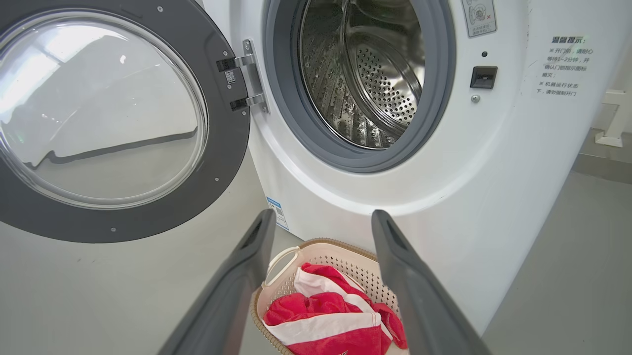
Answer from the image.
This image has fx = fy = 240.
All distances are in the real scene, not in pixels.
The straight-line distance between the spot at pixel x=135, y=111 and the spot at pixel x=280, y=115 is 0.263 meters.
The distance from the camera to the spot at pixel x=199, y=223 is 0.878 meters.
The distance from the camera to the spot at pixel x=436, y=109 is 0.300 meters.
